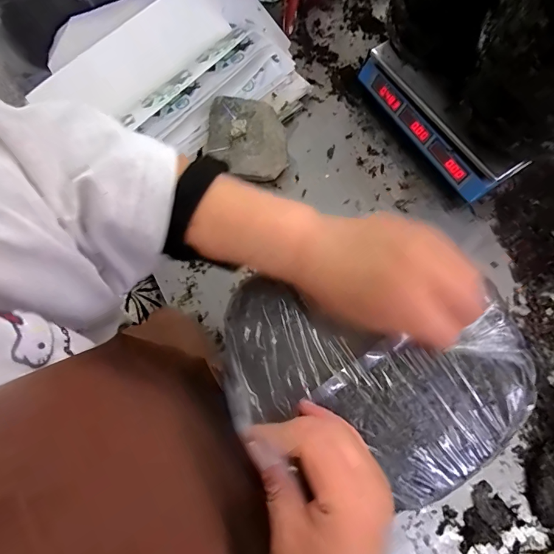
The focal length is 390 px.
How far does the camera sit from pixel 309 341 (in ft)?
0.953

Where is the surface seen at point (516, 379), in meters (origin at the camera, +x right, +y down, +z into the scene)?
(0.165, 0.069, 0.274)

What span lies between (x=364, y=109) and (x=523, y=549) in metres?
0.773

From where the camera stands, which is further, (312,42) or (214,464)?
(312,42)

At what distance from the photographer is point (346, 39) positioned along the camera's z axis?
0.833 m

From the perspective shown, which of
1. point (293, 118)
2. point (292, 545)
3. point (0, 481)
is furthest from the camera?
point (293, 118)

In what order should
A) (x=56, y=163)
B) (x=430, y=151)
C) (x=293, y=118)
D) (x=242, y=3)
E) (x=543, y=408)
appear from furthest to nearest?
(x=242, y=3)
(x=293, y=118)
(x=430, y=151)
(x=543, y=408)
(x=56, y=163)

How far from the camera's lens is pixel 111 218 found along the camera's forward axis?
250mm

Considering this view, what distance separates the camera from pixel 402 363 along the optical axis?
27.8 cm

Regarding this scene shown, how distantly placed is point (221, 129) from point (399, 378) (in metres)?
0.586

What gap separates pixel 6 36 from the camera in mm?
894

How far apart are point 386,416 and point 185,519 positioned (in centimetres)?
13.9

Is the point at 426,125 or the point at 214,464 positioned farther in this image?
the point at 426,125

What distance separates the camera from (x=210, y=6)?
86.4 cm

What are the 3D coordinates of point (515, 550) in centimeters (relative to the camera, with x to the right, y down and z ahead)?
(34.5, 39.1, 59.4)

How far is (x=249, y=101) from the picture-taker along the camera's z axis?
2.401 ft

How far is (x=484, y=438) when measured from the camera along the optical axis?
272 millimetres

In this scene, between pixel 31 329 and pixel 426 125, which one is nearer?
pixel 31 329

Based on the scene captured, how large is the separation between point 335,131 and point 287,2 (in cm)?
35.4

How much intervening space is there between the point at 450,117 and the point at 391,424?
0.578 metres

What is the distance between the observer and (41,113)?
242 millimetres

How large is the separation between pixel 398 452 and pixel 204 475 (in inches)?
5.06

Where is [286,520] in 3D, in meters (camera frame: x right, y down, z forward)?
(0.005, 0.129, 0.220)
